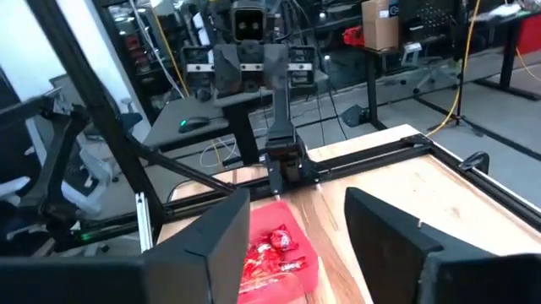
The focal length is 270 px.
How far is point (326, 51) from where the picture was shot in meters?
3.492

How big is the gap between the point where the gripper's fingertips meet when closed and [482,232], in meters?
0.529

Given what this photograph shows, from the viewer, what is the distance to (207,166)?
263.6 centimetres

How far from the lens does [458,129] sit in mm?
2367

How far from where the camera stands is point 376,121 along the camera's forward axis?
9.033 feet

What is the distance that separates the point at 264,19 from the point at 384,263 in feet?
1.239

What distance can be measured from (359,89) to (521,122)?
1.813 meters

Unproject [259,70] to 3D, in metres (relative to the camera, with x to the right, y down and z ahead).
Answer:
(-0.023, -0.111, 0.374)

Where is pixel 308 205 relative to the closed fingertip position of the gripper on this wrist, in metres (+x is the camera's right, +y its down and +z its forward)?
(0.066, 0.108, 0.538)

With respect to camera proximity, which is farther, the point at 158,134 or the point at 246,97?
the point at 158,134

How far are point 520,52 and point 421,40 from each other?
220.3 centimetres

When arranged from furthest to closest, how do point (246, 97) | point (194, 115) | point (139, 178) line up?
point (194, 115)
point (246, 97)
point (139, 178)

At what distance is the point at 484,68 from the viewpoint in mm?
3349

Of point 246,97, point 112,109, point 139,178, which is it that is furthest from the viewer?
point 246,97

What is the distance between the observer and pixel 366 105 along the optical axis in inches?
124.62

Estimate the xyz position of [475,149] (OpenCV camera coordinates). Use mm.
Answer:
(1521, -22, 2070)

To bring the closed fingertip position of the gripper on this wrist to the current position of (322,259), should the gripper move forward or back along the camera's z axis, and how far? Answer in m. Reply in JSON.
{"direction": "forward", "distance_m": 0.400}

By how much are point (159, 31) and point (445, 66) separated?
3490 millimetres

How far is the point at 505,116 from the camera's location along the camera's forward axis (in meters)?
2.372

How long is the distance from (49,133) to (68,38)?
1310mm

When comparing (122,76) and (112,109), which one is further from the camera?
(122,76)

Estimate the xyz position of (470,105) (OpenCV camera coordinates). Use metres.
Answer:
(1.931, -0.465, 2.697)

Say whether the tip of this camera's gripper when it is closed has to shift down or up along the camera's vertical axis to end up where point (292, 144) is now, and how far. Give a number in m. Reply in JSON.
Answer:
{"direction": "up", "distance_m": 0.035}

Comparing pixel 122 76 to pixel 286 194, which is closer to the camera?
pixel 286 194

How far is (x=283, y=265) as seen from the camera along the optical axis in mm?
487

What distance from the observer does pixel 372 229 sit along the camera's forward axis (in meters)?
0.082

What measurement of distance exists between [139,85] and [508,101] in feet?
13.150
